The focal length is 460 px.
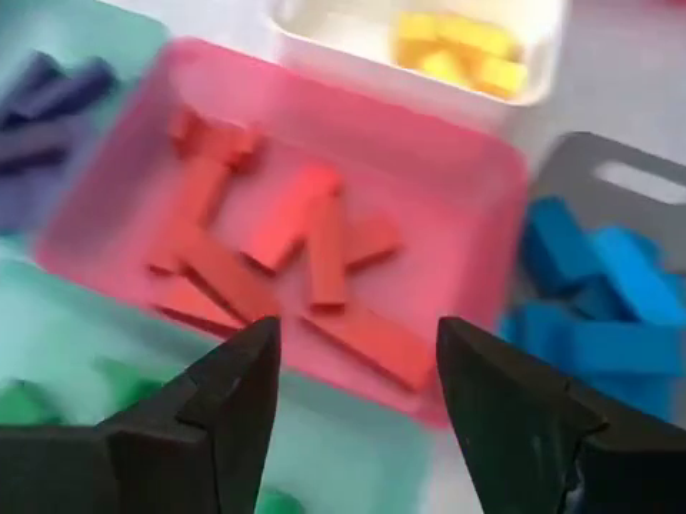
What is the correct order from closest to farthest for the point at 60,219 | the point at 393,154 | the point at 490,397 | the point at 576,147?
1. the point at 490,397
2. the point at 60,219
3. the point at 576,147
4. the point at 393,154

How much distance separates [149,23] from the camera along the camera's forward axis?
312mm

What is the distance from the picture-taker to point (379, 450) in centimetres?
28.6

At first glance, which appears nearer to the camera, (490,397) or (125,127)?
(490,397)

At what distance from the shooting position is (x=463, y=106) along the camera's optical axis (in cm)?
31.2

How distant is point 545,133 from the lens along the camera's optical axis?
1.341 ft

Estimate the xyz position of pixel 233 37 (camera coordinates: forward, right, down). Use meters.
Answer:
(0.408, -0.099, -0.197)

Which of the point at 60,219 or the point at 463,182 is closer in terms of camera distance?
the point at 60,219

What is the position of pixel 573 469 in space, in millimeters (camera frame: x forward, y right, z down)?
(61, 29, 27)

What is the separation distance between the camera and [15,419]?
23.2 cm

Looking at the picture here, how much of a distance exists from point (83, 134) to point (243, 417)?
12.98 inches

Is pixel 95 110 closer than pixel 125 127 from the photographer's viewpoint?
No

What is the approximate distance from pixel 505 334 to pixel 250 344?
263 mm

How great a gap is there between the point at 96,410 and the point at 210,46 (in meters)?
0.250

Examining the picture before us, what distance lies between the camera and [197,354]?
29.2 cm

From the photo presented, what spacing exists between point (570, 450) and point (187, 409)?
5.1 cm

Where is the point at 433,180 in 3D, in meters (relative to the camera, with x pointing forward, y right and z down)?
(0.360, 0.068, -0.058)

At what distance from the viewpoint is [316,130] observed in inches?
13.83

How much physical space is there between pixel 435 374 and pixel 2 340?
0.278m

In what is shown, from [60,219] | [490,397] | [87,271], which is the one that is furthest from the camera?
[87,271]

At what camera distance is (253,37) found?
41.1 cm

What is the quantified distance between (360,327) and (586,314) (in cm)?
15.9

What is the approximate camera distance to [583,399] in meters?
0.070
